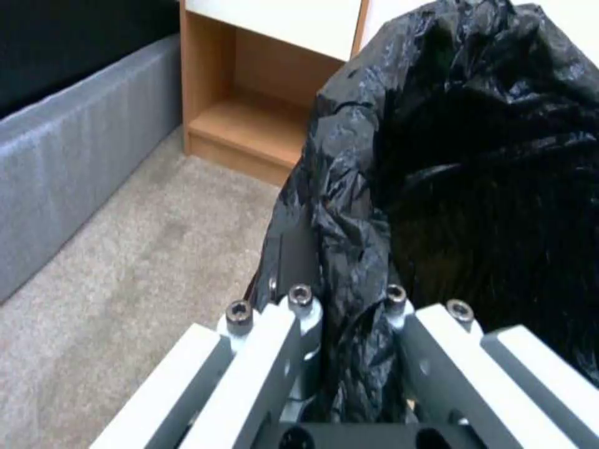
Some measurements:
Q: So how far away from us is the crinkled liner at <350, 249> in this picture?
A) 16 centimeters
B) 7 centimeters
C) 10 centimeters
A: C
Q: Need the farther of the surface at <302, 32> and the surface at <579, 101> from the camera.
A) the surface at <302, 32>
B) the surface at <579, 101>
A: A
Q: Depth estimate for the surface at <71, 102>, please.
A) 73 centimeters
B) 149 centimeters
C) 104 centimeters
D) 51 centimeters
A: D
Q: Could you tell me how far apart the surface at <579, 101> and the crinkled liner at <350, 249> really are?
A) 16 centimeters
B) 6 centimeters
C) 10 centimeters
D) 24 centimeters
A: A
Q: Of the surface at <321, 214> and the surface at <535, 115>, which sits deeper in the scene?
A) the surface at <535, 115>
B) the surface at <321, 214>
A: A
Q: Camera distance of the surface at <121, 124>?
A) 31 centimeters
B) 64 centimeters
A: B
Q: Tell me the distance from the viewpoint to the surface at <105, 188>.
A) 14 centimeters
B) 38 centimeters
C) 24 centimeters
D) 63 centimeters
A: D
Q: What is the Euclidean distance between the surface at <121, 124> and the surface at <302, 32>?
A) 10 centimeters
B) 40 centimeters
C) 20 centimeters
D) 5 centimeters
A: B
